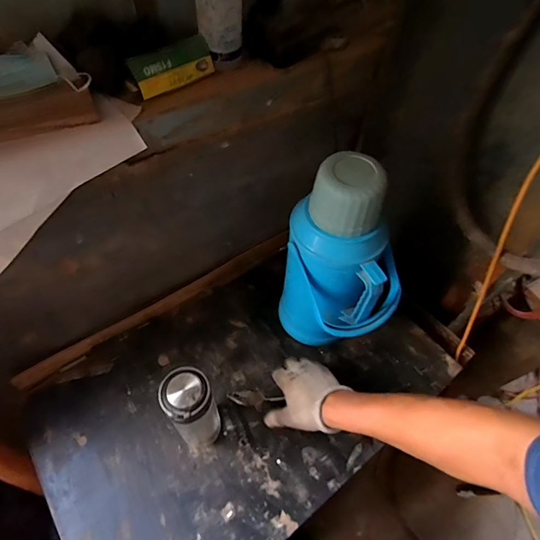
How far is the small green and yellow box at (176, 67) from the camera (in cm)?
51.0
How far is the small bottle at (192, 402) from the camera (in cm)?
57.0
